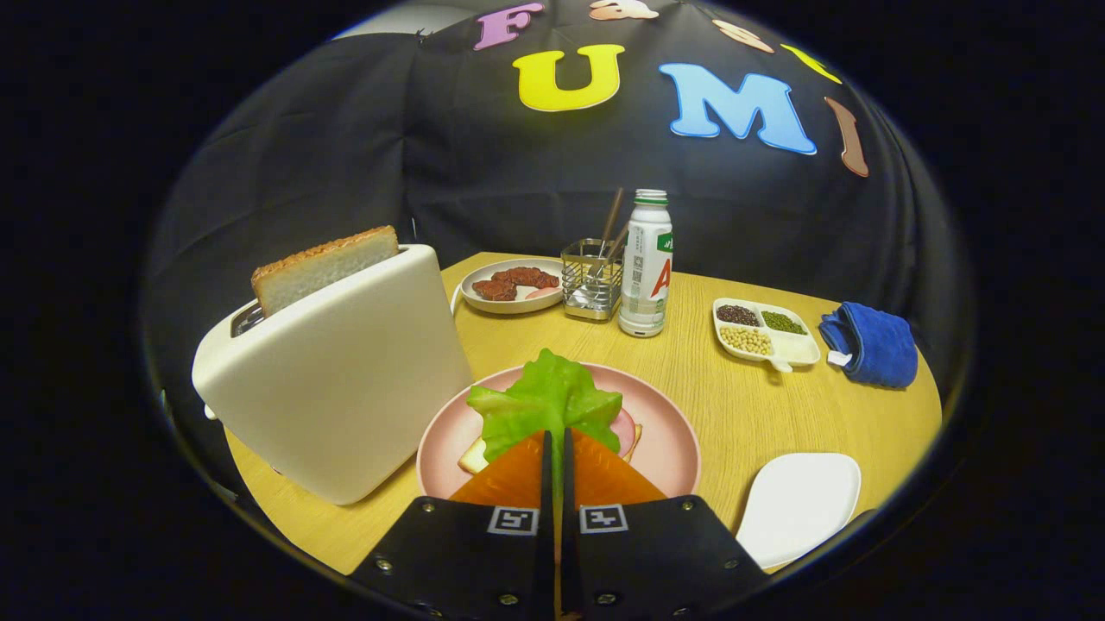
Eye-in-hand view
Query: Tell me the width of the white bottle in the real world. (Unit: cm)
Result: 5.6
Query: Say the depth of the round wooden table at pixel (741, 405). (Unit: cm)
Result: 23.7
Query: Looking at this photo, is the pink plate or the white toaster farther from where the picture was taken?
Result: pink plate
